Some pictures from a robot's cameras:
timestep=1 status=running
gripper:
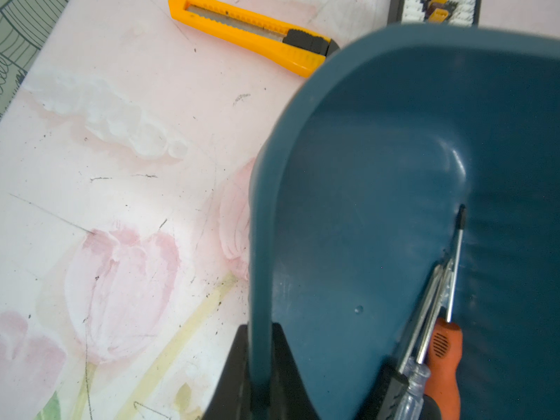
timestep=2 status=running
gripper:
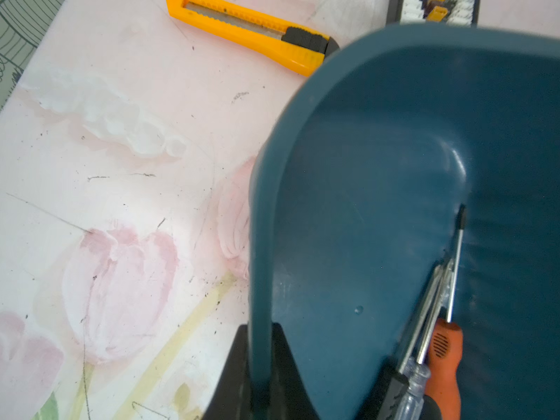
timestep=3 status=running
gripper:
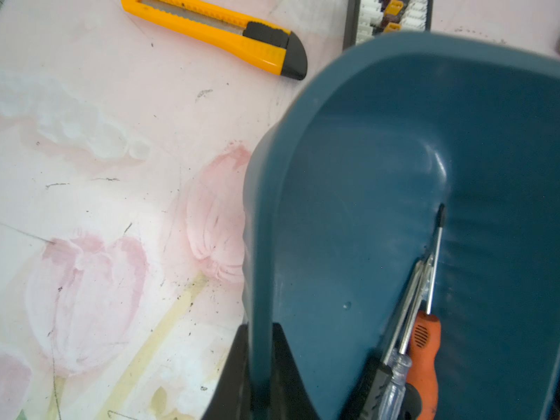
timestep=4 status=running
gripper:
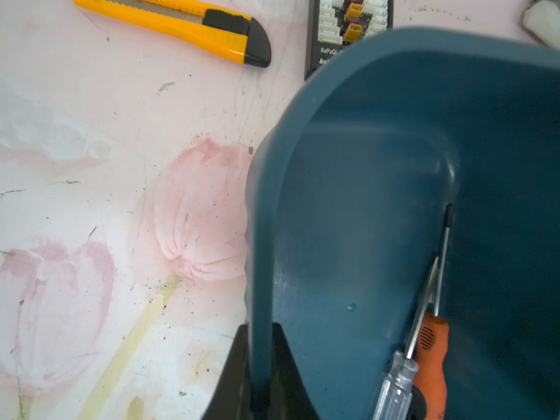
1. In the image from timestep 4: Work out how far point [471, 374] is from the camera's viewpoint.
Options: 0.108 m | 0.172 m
0.172 m
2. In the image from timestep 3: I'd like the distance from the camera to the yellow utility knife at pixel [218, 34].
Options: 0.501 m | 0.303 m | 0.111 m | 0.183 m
0.183 m
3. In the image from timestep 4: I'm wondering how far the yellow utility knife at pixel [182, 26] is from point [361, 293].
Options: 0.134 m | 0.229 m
0.229 m
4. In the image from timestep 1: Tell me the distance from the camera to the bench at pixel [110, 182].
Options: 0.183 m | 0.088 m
0.183 m
